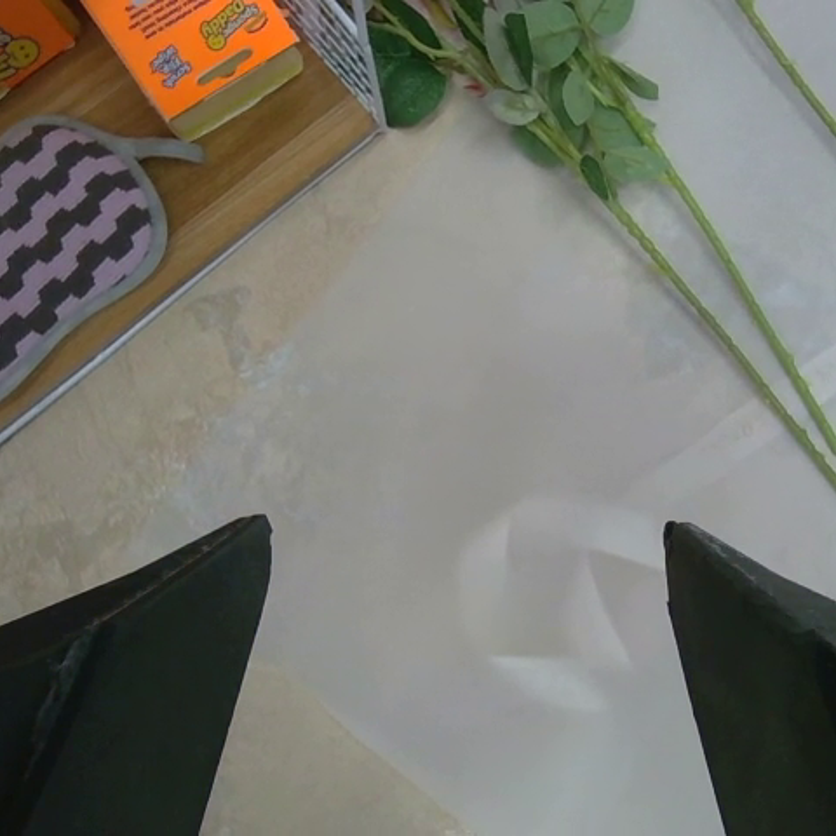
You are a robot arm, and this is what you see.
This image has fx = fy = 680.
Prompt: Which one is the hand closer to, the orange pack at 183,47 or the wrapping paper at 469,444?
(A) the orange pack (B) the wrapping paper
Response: B

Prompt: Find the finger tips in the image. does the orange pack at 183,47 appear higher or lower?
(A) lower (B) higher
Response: B

